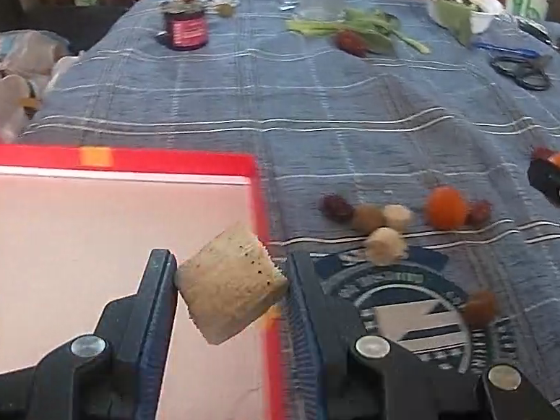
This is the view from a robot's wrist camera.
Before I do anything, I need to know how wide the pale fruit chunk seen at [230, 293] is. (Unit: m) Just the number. 0.026
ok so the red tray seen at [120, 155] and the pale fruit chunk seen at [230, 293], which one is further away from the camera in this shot red tray
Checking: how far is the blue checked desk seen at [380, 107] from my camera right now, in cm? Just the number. 44.4
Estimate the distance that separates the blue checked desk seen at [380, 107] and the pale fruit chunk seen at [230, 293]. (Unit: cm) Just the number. 37.6
